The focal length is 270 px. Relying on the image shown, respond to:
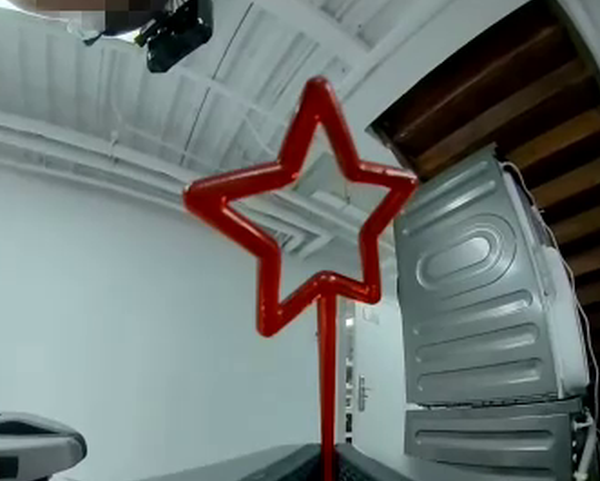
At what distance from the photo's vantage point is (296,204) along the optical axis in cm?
230.8

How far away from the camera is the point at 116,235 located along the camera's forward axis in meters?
1.927

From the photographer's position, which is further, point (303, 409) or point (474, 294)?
point (303, 409)

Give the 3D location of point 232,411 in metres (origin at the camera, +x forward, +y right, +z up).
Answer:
(1.743, -0.530, -1.220)

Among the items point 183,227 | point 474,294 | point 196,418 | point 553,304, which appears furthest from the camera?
point 183,227

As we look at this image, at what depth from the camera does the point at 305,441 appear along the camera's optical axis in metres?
1.868

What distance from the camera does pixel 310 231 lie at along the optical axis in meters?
2.392

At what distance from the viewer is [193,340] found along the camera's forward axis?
1.861 meters

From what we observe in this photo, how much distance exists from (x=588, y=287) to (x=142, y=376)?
3.109 meters

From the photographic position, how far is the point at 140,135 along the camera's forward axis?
195.0 centimetres

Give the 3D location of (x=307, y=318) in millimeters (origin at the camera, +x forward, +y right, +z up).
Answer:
(2423, 58, -704)

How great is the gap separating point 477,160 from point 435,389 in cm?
79.7

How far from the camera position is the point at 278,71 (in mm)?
1625

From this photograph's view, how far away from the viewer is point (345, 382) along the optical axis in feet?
7.474

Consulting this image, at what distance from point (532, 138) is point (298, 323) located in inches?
86.84

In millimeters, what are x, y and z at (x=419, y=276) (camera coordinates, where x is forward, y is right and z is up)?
(907, 422, -116)

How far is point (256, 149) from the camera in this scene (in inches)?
82.54

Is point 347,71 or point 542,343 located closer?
point 542,343

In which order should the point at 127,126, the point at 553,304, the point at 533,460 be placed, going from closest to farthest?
the point at 533,460, the point at 553,304, the point at 127,126

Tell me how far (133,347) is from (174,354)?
29.0 centimetres

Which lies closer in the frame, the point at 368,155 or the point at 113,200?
the point at 368,155

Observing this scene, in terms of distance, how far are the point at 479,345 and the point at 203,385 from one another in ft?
5.914

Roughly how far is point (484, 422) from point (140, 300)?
82.01 inches
